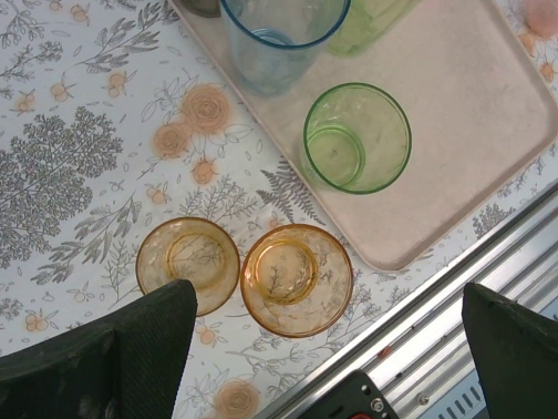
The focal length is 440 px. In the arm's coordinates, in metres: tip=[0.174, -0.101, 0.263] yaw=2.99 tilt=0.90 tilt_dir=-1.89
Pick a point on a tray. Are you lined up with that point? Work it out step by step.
Tray: pixel (472, 92)
Spot straight below the gripper: (273, 260)
Gap right in the image: about 0.202 m
Gap up in the image: about 0.168 m
Image right, in the arm's axes = (cos(yaw), sin(yaw)) = (cos(2.99), sin(2.99)) = (-0.989, 0.151)
Image up, in the arm's axes = (-sin(yaw), cos(yaw)) = (-0.151, -0.989)
Move = gap right * image right + gap up * image up = 0.202 * (-0.989, 0.151) + 0.168 * (-0.151, -0.989) = (-0.225, -0.136) m
New position = tip + move = (0.174, -0.101) + (-0.225, -0.136) = (-0.051, -0.237) m
Length of the move = sqrt((-0.225)^2 + (-0.136)^2) = 0.263 m
Lined up (within 0.02 m)? 0.263 >= 0.02, so no
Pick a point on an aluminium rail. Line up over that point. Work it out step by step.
Aluminium rail: pixel (549, 224)
Spot straight below the gripper: (273, 260)
Gap right in the image: about 0.297 m
Gap up in the image: about 0.034 m
Image right, in the arm's axes = (cos(yaw), sin(yaw)) = (cos(2.99), sin(2.99)) = (-0.989, 0.151)
Image up, in the arm's axes = (-sin(yaw), cos(yaw)) = (-0.151, -0.989)
Move = gap right * image right + gap up * image up = 0.297 * (-0.989, 0.151) + 0.034 * (-0.151, -0.989) = (-0.299, 0.011) m
New position = tip + move = (0.174, -0.101) + (-0.299, 0.011) = (-0.125, -0.090) m
Length of the move = sqrt((-0.299)^2 + 0.011^2) = 0.299 m
Lined up before moving (within 0.02 m)? 0.299 >= 0.02, so no
